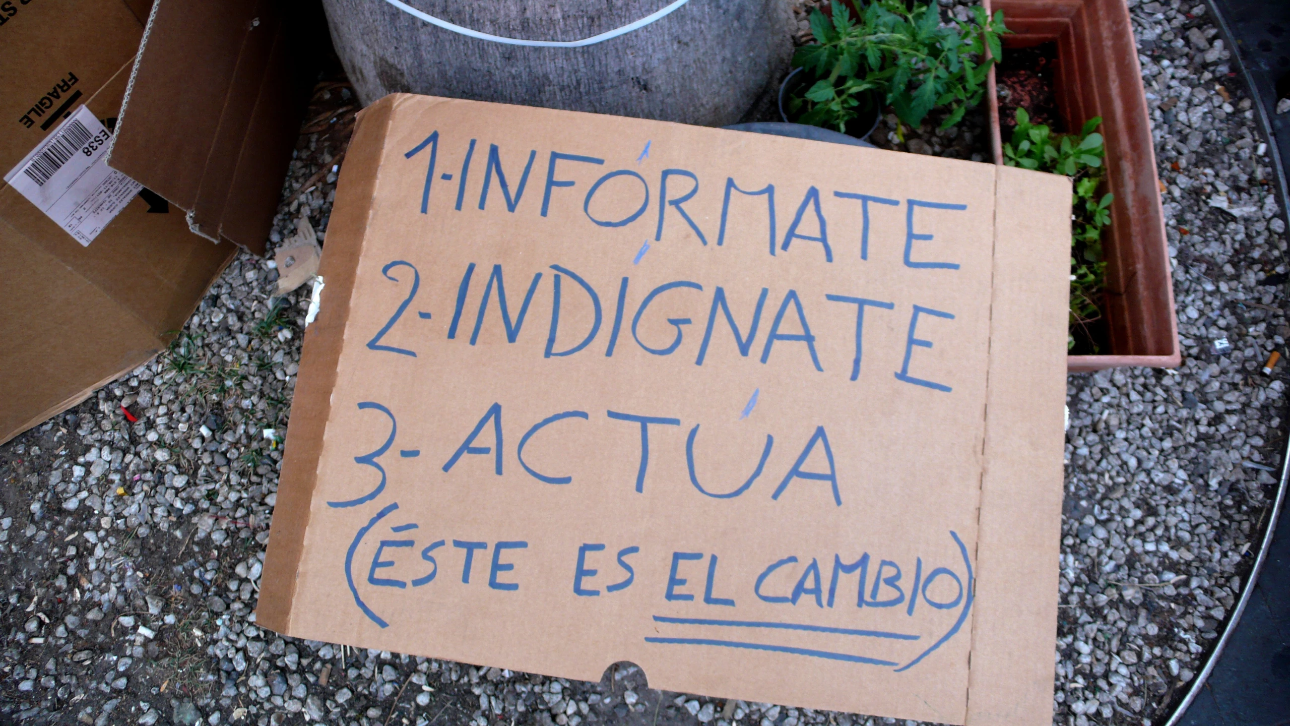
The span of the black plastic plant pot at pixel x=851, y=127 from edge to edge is 0.111 metres.
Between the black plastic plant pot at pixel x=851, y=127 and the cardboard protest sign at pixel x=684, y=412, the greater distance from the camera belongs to the black plastic plant pot.
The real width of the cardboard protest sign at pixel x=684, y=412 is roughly 0.540 metres.
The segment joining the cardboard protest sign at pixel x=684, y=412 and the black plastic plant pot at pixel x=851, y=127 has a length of 0.459 metres.
